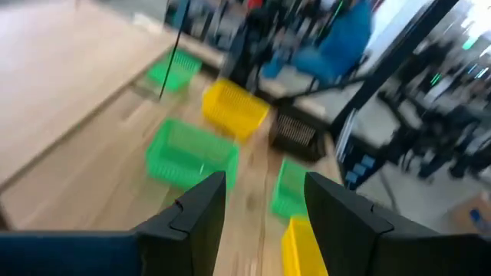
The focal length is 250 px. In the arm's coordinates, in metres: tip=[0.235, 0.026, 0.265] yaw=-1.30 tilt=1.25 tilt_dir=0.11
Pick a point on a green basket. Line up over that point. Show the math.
Green basket: pixel (288, 206)
Spot straight below the gripper: below the picture
Offset right in the picture ≈ 0.190 m
Offset up in the picture ≈ 0.203 m
Picture right, in the arm's axes = (cos(yaw), sin(yaw)) = (cos(-1.30), sin(-1.30)) = (0.267, -0.964)
Picture up, in the arm's axes = (-sin(yaw), cos(yaw)) = (0.964, 0.267)
Move = offset right · picture right + offset up · picture up = 0.190 · (0.267, -0.964) + 0.203 · (0.964, 0.267) = (0.246, -0.129) m
New position = tip + move = (0.235, 0.026) + (0.246, -0.129) = (0.481, -0.103) m
Distance to move = √(0.246² + (-0.129)²) = 0.278 m
Already lined up (within 0.02 m)? 0.278 ≥ 0.02, so no
